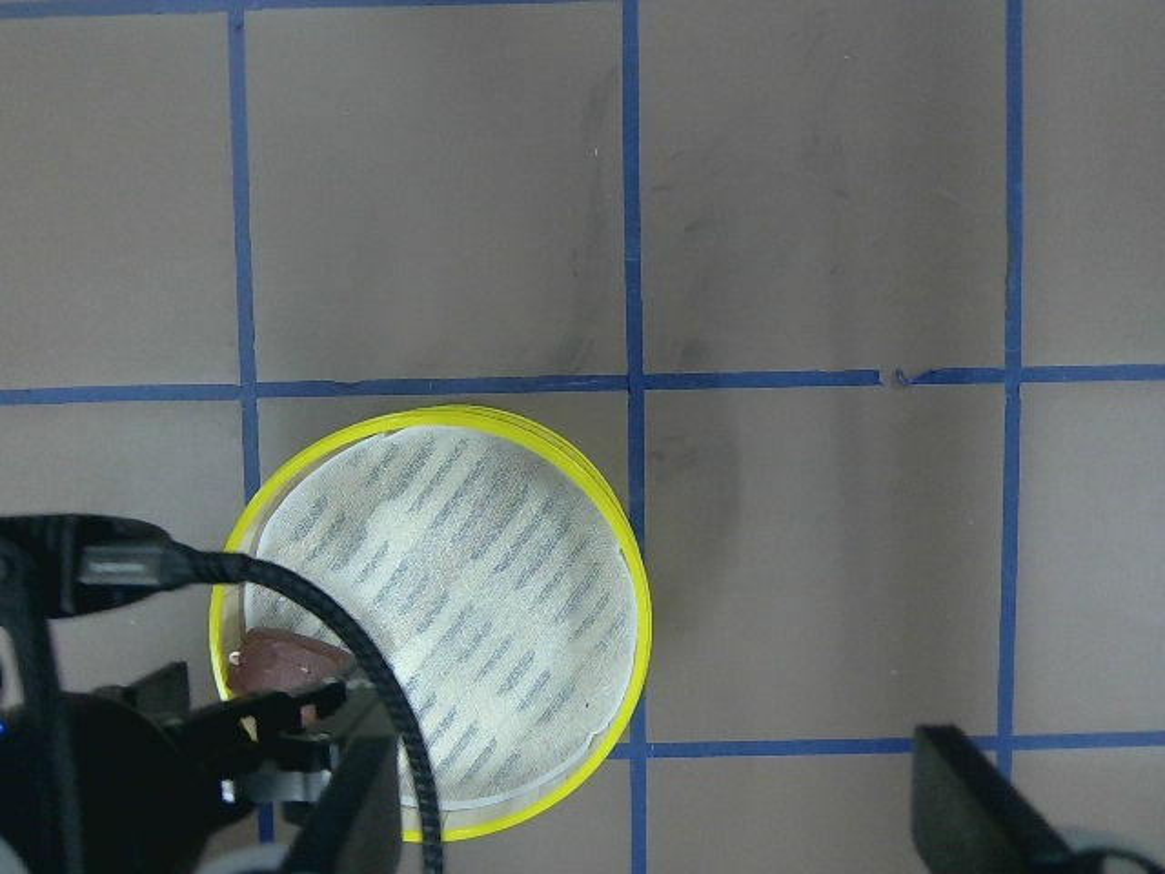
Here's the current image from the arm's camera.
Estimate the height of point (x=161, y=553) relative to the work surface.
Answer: 25.5 centimeters
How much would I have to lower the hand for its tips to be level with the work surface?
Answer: 37.6 centimeters
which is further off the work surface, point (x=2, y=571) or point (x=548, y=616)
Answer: Point (x=2, y=571)
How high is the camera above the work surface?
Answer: 53.1 centimeters
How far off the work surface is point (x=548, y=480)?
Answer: 8.8 centimeters
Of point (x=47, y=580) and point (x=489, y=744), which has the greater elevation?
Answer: Point (x=47, y=580)
